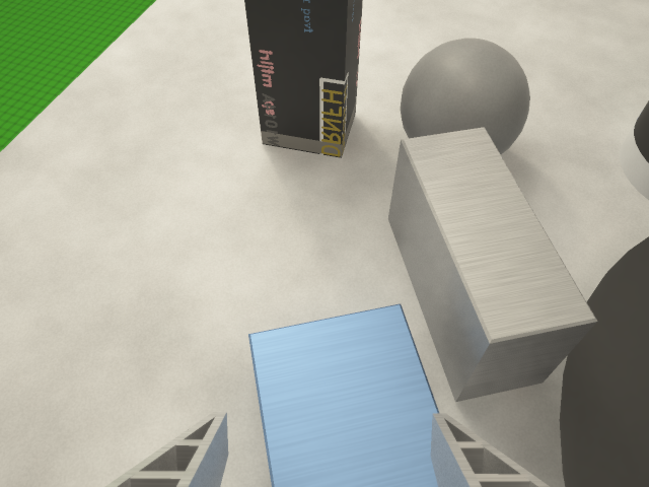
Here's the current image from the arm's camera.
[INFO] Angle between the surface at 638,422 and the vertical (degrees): 70
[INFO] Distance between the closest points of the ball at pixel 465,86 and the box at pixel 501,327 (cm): 0.9
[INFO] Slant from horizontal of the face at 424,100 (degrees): 64
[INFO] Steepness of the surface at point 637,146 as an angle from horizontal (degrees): 89
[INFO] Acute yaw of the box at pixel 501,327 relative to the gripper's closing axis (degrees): 77
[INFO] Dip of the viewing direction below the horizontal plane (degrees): 54
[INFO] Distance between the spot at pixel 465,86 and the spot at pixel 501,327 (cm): 10.7
